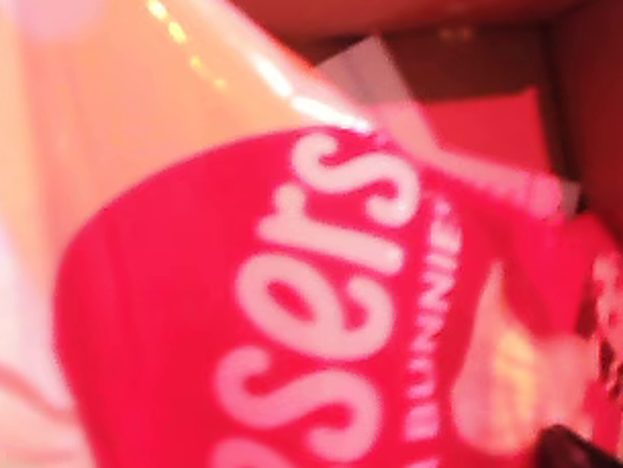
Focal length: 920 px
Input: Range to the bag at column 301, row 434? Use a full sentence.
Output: The depth of the bag at column 301, row 434 is 0.081 m.
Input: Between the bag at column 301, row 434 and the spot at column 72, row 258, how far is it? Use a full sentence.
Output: The distance of the spot at column 72, row 258 from the bag at column 301, row 434 is about 0.025 m.
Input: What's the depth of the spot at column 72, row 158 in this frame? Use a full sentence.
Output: Looking through the camera, the spot at column 72, row 158 is about 0.078 m away.
